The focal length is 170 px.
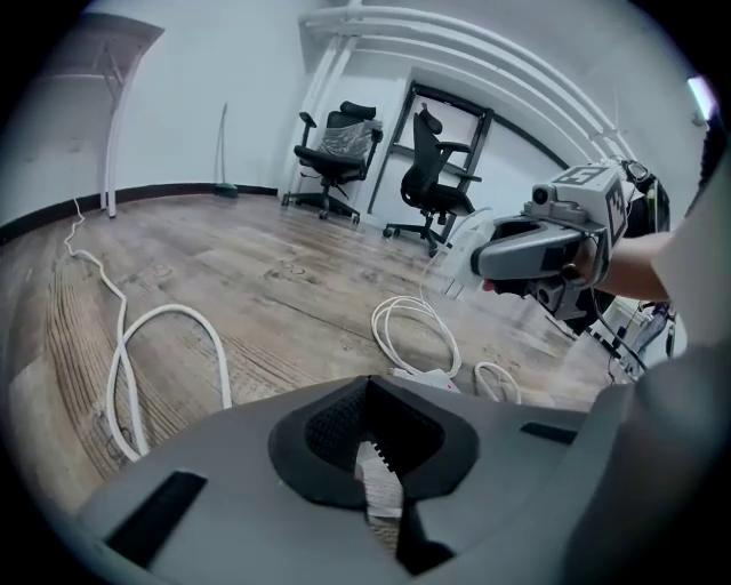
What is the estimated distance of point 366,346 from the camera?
24.4 centimetres

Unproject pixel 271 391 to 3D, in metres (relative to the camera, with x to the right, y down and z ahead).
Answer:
(-0.094, 0.098, 0.144)

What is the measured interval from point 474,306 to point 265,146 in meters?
2.261

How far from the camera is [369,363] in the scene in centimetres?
21.8

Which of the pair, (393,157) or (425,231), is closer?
(425,231)

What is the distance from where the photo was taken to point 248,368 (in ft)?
0.505

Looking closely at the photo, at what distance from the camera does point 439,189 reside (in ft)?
3.300

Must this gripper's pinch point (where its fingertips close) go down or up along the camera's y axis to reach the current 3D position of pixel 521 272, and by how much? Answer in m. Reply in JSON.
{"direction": "up", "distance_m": 0.068}

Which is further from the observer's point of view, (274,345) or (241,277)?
(241,277)

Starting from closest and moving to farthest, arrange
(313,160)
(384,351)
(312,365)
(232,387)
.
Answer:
(232,387) → (312,365) → (384,351) → (313,160)

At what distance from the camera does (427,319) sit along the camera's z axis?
372 millimetres

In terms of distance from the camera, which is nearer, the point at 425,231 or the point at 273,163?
the point at 425,231

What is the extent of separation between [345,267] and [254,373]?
1.226 ft

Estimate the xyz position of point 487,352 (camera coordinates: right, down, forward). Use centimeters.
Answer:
(26.5, 13.2, 32.3)

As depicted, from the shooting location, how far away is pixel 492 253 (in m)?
0.107

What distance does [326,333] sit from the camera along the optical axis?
0.243 metres

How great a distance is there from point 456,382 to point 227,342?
0.317 meters

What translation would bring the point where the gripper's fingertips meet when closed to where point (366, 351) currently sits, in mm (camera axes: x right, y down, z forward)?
(-8, 30, 126)

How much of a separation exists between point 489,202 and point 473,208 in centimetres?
102.7

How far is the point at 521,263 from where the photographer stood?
0.098 m

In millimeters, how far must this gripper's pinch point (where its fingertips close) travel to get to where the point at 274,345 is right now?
147

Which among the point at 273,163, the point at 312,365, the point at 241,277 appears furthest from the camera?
the point at 273,163

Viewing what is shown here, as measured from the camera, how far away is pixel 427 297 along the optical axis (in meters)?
0.485

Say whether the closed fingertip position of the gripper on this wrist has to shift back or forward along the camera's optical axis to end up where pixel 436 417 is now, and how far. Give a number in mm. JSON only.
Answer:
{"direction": "back", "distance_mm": 46}

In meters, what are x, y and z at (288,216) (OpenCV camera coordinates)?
(-0.452, -0.443, 0.907)

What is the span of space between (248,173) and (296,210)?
85.9 cm

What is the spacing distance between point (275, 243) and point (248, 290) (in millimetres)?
278
